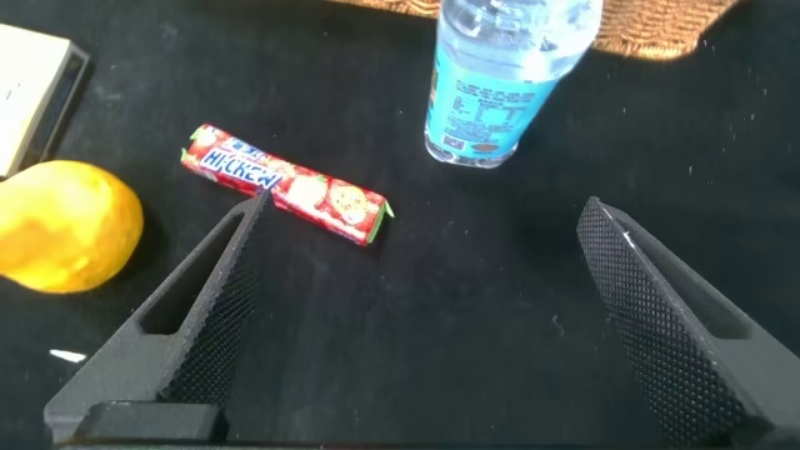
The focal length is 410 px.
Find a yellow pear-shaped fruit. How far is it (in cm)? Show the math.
Pixel: (70, 210)
Opposite edges: (71, 161), (71, 291)
Size in the image = 291 - 161 = 130 px
Real size ≈ 7.2 cm
Depth = focal length × real size / size in the image = 410 × 7.2 / 130 = 22.7 cm
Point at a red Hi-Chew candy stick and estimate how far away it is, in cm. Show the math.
Pixel: (320, 198)
Opposite edges: (193, 143), (379, 223)
Size in the image = √((379 - 193)² + (223 - 143)²) = 202 px
Real size ≈ 12.5 cm
Depth = focal length × real size / size in the image = 410 × 12.5 / 202 = 25.4 cm
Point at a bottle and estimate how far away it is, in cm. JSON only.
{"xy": [513, 43], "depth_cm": 14.1}
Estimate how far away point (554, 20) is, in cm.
13.5
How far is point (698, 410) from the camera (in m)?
0.073
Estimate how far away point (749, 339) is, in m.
0.077
